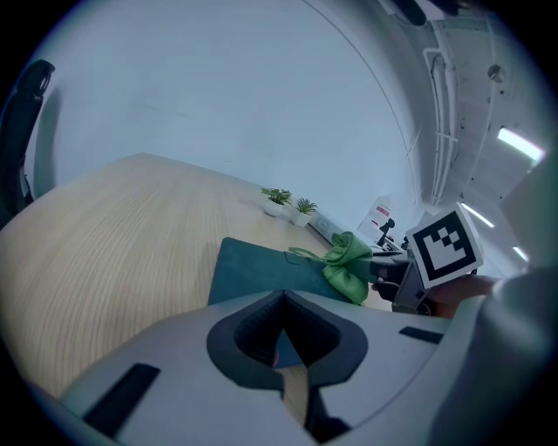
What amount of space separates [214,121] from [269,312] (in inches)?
32.12

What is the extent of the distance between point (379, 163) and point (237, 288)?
5.986 feet

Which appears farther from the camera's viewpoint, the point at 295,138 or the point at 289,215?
the point at 295,138

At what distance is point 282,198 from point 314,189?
718 mm

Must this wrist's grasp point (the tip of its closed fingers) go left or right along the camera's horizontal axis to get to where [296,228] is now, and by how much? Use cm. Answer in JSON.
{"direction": "right", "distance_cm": 4.1}

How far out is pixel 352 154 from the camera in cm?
102.1

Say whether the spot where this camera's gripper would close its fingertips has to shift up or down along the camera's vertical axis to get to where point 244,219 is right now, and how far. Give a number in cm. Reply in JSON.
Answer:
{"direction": "up", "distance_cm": 6.6}

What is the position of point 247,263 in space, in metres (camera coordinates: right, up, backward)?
(-0.042, -0.049, -0.156)

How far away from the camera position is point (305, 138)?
78.1 cm

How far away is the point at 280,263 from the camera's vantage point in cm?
17.9

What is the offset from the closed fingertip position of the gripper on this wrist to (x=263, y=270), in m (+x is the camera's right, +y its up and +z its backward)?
(-0.029, -0.004, -0.048)

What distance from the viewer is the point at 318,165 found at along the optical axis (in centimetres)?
92.9

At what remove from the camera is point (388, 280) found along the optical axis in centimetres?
13.8

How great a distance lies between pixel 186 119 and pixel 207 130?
0.406 ft

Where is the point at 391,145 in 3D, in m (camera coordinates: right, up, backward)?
(1.369, 0.980, -1.211)

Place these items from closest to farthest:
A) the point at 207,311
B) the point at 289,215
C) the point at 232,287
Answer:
1. the point at 207,311
2. the point at 232,287
3. the point at 289,215

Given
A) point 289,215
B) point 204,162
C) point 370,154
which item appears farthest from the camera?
point 370,154

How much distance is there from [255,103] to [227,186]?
53.2 cm

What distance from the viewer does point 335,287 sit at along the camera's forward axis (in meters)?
0.18

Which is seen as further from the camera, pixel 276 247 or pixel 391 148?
pixel 391 148

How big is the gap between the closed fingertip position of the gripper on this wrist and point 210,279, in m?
0.09

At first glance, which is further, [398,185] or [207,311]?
[398,185]

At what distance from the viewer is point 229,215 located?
0.28 meters

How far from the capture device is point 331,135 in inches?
33.23

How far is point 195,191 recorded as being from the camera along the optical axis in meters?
0.31

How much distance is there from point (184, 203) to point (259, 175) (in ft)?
1.98

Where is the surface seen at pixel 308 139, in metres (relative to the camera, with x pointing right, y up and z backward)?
(0.184, 0.575, -0.795)
